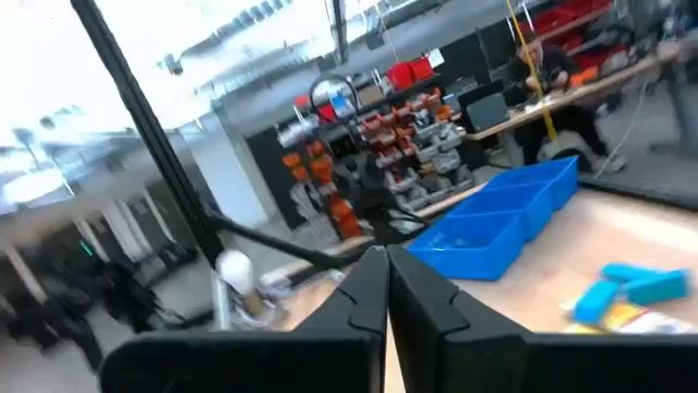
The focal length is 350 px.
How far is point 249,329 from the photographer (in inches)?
25.62

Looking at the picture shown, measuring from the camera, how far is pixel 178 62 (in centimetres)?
369.1

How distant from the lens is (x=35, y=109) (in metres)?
3.17

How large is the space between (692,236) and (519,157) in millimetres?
2508

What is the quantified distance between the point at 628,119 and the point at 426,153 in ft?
7.62

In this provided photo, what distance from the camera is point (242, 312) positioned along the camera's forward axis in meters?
0.67

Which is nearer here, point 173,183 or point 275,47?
point 173,183

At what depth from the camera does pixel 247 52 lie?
149.79 inches

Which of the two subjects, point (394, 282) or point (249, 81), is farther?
point (249, 81)

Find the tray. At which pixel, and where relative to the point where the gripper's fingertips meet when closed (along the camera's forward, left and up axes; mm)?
(491, 223), offset (437, -208, -21)

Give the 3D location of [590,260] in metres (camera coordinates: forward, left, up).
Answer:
(0.403, -0.278, -0.073)

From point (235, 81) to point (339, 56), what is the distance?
3.918ft

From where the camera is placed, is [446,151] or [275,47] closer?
[446,151]

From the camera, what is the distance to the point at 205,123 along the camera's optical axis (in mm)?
3966

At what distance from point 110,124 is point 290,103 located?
5.910ft

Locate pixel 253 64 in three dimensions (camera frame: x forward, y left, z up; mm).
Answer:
(3843, 1071, 1458)

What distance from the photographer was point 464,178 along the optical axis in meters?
2.37

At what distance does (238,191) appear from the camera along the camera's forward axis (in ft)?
13.54
